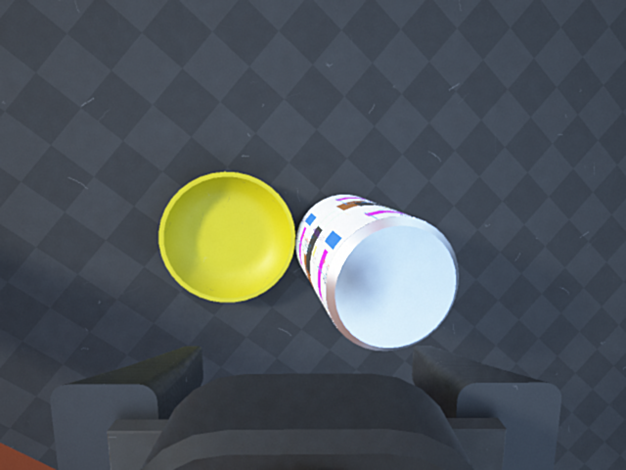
- distance camera the can at (378, 271)
Round it.
- 20 centimeters
- distance camera the spot at (337, 350)
Round it.
- 32 centimeters
- distance camera the spot at (50, 450)
Round it.
- 30 centimeters
- distance camera the bowl at (227, 237)
Round it.
- 28 centimeters
